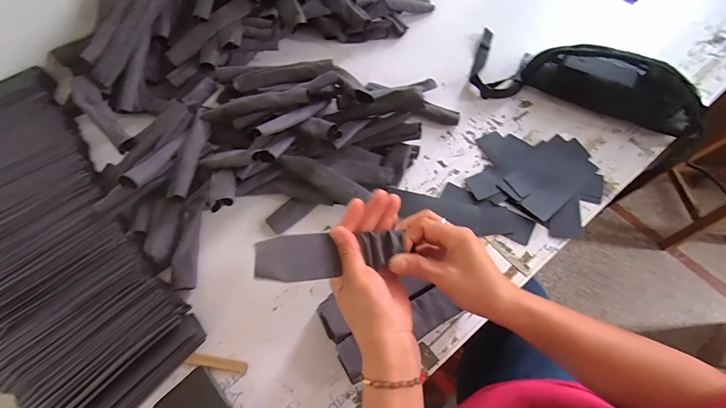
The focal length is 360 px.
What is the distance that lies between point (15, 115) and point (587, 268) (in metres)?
1.585

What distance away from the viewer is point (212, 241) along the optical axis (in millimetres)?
548

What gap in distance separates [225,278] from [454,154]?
0.424m

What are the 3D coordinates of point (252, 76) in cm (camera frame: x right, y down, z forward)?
(-19.7, -22.8, 63.9)

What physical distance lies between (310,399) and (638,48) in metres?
1.045

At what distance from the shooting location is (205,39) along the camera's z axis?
2.245 ft

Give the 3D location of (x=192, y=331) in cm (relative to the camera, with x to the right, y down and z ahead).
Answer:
(-22.6, 16.9, 47.5)

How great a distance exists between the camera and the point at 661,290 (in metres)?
1.219

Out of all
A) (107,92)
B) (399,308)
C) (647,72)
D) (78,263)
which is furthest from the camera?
(107,92)

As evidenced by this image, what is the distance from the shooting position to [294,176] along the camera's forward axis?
0.559 metres

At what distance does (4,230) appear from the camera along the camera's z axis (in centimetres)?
53.7

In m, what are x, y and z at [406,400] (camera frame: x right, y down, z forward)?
(0.041, 0.181, 0.327)

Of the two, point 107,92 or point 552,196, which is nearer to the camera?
point 552,196

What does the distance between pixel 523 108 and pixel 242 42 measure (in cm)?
54.1

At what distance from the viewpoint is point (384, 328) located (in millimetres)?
330

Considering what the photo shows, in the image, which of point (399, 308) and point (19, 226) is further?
point (19, 226)

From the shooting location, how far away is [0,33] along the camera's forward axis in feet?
2.341

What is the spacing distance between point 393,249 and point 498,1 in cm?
88.7

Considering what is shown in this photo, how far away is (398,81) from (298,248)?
504 millimetres

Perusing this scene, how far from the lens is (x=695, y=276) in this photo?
1249mm

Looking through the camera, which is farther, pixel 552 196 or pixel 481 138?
pixel 481 138

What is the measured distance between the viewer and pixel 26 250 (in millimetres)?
522

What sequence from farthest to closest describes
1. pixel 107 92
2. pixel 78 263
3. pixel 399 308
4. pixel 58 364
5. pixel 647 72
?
pixel 107 92, pixel 647 72, pixel 78 263, pixel 58 364, pixel 399 308
